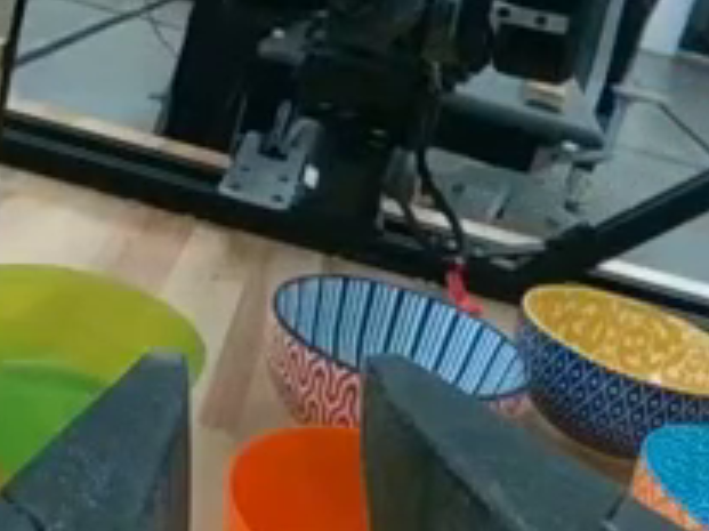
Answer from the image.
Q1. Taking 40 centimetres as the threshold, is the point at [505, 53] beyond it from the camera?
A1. Yes.

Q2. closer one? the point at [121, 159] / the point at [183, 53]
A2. the point at [121, 159]

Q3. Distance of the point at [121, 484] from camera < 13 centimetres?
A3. Yes.

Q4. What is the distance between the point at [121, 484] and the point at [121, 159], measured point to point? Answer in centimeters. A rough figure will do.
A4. Looks like 72 centimetres.

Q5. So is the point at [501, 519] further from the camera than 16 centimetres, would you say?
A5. No.

